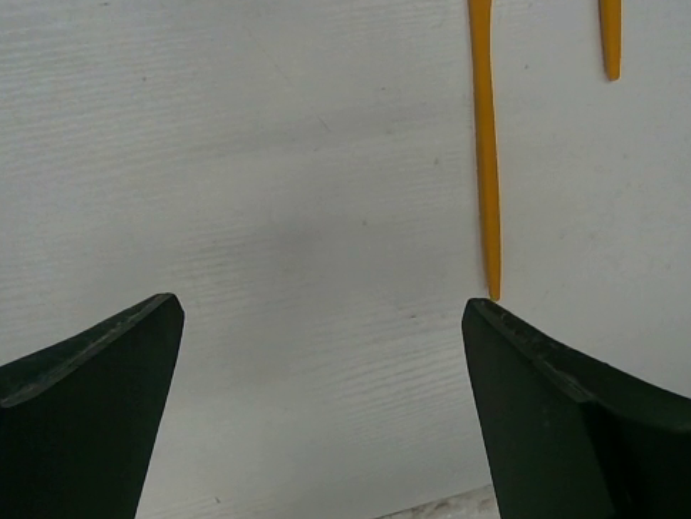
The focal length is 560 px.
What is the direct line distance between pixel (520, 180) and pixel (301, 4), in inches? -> 4.7 in
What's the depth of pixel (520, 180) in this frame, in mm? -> 246 mm
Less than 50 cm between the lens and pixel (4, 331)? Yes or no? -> Yes
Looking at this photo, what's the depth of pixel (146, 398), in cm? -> 12.5 cm
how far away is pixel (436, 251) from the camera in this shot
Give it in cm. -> 24.9 cm
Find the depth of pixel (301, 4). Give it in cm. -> 19.6 cm
